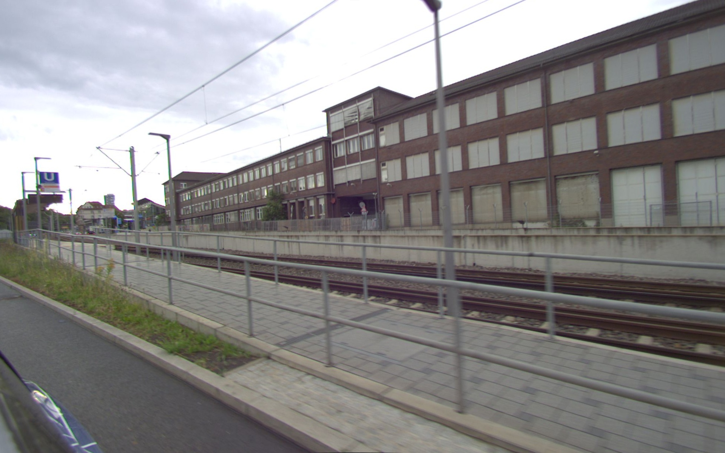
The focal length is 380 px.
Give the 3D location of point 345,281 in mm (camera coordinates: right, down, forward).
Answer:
(-344, 1706, 11658)

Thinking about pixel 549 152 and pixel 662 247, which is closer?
pixel 662 247

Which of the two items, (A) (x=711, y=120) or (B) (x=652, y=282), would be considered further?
(A) (x=711, y=120)

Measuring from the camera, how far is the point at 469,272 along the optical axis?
1177 cm

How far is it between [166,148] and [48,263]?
5.87 metres

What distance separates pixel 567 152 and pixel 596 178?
3.13 metres

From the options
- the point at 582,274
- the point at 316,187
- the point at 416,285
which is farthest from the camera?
the point at 316,187

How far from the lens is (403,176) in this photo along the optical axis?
4499cm

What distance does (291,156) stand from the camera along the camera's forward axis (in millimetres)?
63037

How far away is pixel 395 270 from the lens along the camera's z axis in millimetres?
13762

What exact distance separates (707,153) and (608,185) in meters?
6.04

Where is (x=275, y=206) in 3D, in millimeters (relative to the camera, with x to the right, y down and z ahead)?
(-13861, -3063, 64103)

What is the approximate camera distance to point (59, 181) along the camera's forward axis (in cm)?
1771

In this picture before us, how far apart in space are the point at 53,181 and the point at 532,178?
1363 inches

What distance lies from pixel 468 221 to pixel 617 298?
25.6 m

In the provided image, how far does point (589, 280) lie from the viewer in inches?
375

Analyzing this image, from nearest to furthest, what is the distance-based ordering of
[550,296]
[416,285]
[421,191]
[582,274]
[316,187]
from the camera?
[550,296] → [416,285] → [582,274] → [421,191] → [316,187]

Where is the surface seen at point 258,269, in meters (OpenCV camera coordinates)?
(-4.18, 1.84, 16.09)

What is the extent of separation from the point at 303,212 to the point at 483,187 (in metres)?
32.5

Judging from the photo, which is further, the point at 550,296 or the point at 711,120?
the point at 711,120

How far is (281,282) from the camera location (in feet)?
38.6

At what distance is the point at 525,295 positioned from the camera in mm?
8584

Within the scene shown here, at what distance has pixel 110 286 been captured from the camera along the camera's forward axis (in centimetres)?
790
